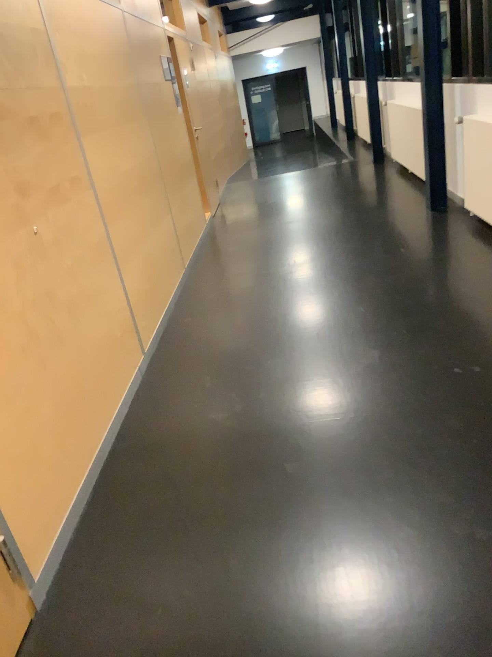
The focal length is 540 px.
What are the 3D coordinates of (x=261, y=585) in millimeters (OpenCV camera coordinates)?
(51, 812, 1672)

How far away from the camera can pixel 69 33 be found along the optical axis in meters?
2.77

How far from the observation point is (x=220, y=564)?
5.82 feet

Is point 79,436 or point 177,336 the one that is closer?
point 79,436

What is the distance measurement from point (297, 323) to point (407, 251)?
4.38 feet

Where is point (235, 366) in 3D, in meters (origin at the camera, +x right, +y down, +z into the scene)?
(-0.05, 0.25, 3.00)

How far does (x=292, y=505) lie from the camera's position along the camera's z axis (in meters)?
1.96

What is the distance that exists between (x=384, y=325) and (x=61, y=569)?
2058 mm

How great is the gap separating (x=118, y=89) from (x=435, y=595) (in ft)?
10.7

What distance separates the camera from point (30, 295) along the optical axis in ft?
6.51

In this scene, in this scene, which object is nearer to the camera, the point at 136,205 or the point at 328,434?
the point at 328,434

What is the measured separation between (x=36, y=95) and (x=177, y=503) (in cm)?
179

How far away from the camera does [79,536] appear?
6.61ft

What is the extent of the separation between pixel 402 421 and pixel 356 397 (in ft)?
0.90

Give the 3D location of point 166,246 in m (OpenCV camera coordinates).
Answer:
(-0.60, -0.58, 4.17)

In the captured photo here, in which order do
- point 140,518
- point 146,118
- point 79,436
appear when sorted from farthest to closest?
point 146,118, point 79,436, point 140,518

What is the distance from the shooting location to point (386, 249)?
4305 mm

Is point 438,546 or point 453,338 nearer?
point 438,546

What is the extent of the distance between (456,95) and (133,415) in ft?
12.2

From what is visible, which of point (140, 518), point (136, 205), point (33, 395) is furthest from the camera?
point (136, 205)

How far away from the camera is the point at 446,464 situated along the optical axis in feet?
6.53

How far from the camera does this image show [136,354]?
3.11 m

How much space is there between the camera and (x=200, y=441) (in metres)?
2.42
